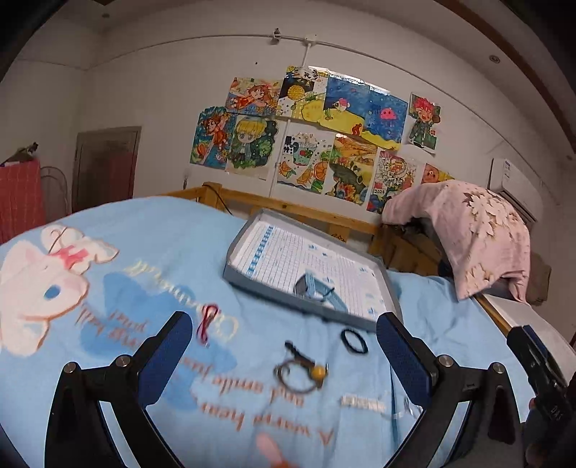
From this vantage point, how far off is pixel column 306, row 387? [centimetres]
Around 23.3 centimetres
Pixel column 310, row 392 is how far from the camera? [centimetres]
Around 22.5 centimetres
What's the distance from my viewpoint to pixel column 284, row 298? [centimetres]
Around 34.7 centimetres
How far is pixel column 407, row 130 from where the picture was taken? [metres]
Around 1.041 metres
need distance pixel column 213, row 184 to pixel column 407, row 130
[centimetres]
Around 121.0 centimetres
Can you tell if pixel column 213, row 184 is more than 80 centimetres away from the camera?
Yep
